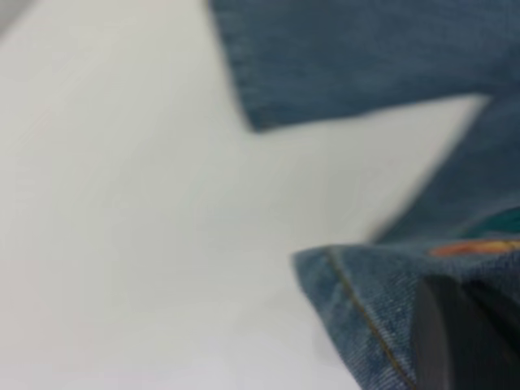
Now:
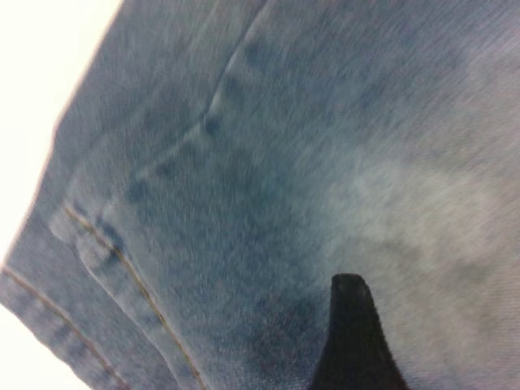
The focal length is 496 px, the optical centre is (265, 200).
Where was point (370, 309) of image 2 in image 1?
on the gripper
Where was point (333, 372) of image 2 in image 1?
on the gripper
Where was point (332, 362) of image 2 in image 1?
on the gripper
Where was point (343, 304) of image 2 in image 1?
on the gripper
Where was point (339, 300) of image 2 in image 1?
on the gripper
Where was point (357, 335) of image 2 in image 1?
on the gripper
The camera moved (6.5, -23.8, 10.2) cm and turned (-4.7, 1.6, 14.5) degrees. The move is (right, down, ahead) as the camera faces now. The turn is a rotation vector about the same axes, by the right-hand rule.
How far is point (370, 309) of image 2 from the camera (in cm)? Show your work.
In image 1: it moves with the camera, so can't triangulate
Estimated depth ≈ 10.5 cm
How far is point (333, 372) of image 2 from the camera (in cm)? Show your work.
In image 1: it moves with the camera, so can't triangulate
Estimated depth ≈ 8.3 cm
